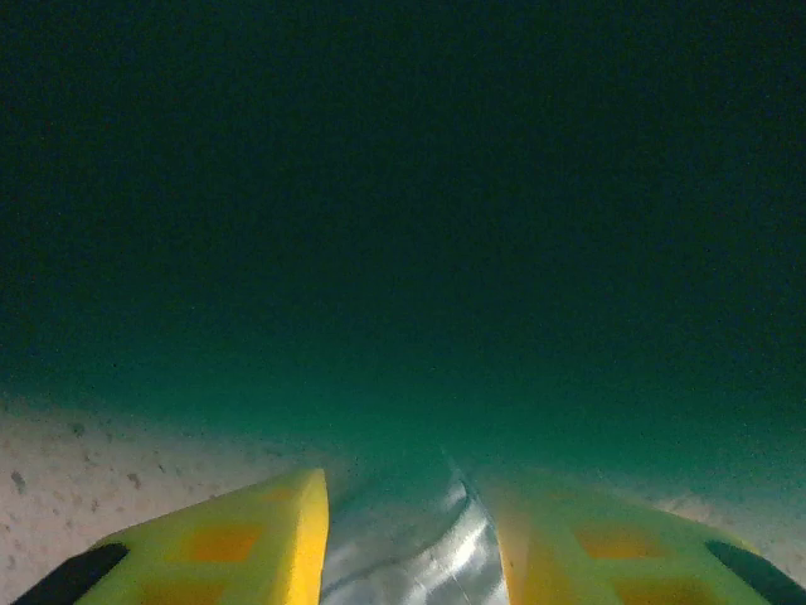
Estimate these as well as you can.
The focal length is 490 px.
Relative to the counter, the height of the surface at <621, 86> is 0.0 centimetres.
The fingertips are 2.1 centimetres off the counter.
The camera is 11.1 centimetres above the counter.
